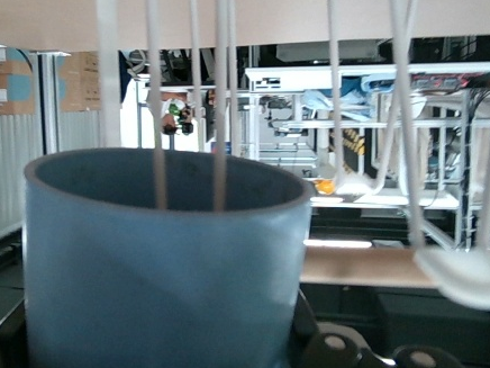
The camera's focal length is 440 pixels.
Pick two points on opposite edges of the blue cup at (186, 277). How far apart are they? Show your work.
Actual size ≈ 6.3 cm
Edge pixels: (25, 277), (298, 277)
Size in the image = 298 - 25 = 273 px
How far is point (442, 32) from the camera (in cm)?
71.2
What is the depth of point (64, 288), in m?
0.09
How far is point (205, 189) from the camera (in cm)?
14.6
